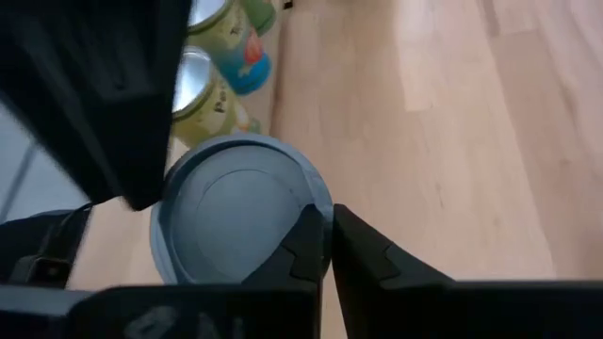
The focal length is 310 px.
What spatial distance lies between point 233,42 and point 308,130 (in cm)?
12.2

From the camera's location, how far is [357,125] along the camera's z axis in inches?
13.14

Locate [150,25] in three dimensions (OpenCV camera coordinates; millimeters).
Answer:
(-42, -40, 85)

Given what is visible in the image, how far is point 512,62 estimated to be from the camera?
0.31 m

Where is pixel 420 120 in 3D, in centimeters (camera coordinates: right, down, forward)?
(12.3, -5.1, 31.6)

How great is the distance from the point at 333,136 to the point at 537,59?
0.712ft

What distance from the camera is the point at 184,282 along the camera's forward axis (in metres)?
0.10

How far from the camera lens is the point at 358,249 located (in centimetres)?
7.4

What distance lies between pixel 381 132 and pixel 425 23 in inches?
6.07

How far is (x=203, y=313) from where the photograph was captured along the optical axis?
1.35 inches

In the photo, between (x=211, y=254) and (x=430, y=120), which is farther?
(x=430, y=120)

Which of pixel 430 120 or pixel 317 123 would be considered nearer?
pixel 430 120

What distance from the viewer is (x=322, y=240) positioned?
7.8 centimetres

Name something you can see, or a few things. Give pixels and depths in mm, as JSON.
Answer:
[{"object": "grey lid", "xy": [236, 212], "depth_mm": 113}]

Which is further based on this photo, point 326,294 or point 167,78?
point 326,294

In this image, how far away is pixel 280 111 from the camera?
371 mm

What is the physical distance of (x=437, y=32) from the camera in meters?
0.35

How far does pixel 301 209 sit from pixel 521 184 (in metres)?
0.24
